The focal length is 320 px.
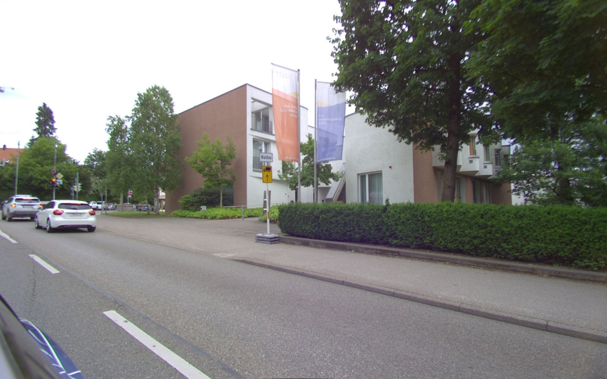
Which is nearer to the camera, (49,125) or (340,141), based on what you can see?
(340,141)

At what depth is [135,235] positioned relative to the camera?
13475 millimetres

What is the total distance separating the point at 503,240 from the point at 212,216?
17933 millimetres

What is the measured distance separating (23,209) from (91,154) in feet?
156

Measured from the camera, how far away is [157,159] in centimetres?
2648

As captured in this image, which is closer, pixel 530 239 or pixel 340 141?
pixel 530 239

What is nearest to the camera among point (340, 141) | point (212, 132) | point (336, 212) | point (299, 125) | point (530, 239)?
point (530, 239)

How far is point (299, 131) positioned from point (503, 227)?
8.75 meters

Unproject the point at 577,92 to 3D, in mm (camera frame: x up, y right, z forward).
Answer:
(1910, 5679, 6433)

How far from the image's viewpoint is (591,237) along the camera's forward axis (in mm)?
6116

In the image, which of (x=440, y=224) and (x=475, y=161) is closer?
(x=440, y=224)

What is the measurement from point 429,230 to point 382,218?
4.34 feet

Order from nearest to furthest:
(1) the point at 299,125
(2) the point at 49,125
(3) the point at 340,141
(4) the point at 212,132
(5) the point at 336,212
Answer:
(5) the point at 336,212 → (1) the point at 299,125 → (3) the point at 340,141 → (4) the point at 212,132 → (2) the point at 49,125

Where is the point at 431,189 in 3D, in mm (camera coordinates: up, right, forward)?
(-95, 8291, 19685)

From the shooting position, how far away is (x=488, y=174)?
25742mm

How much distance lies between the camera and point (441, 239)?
26.0 feet

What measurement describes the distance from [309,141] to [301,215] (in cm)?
1146

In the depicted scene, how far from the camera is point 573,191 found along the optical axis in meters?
22.7

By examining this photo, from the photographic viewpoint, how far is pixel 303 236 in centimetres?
1113

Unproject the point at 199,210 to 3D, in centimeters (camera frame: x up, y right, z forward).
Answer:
(-163, -756, 2396)

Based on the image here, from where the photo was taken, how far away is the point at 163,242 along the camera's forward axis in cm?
1124

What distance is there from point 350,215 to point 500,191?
108 ft

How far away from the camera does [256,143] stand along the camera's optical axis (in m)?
26.0
